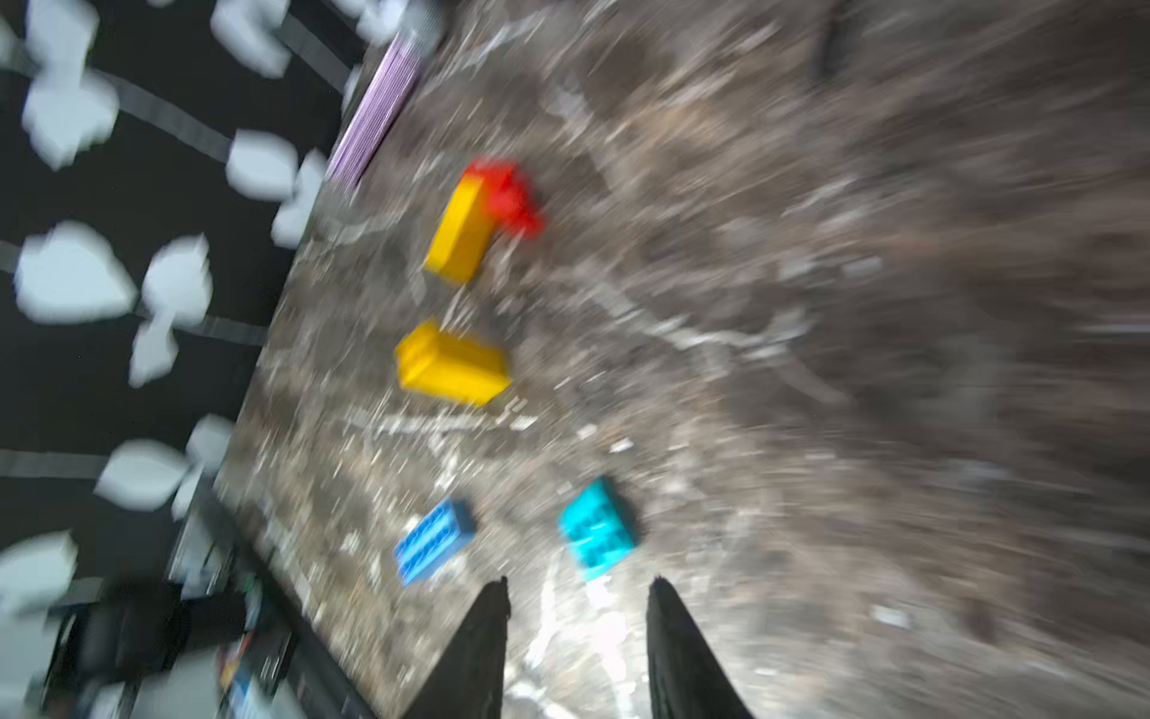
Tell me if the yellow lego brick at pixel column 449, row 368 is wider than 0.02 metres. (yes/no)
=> yes
